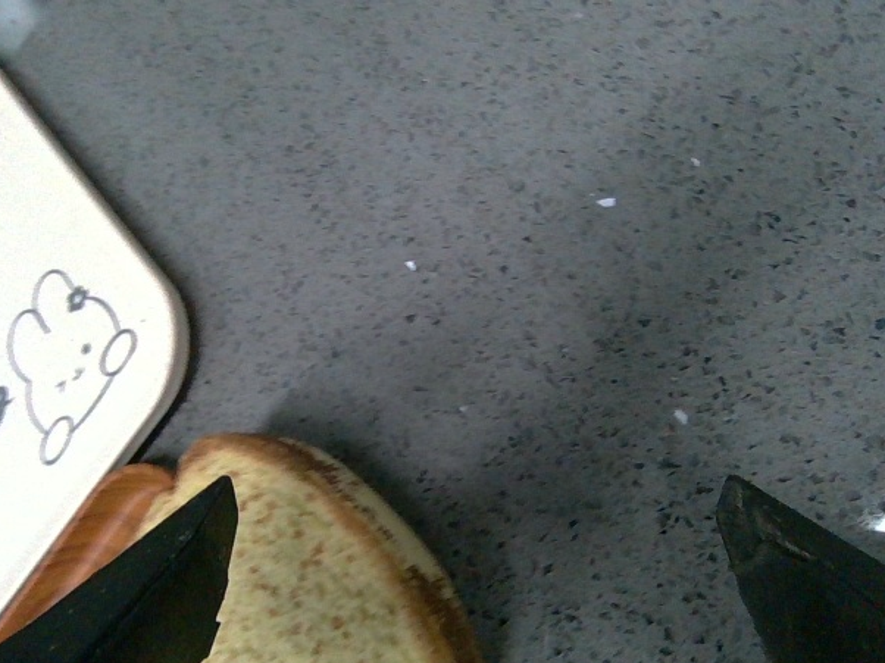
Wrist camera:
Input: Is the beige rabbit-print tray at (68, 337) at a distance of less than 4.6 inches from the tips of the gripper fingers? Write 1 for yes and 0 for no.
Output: 0
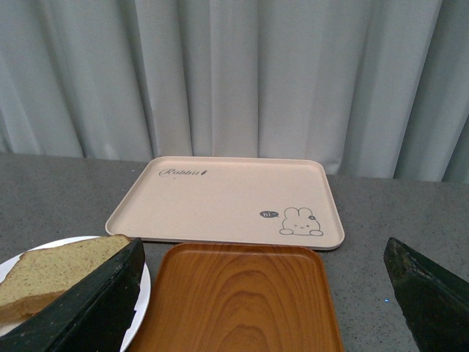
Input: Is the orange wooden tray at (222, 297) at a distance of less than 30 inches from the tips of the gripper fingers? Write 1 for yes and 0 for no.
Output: 1
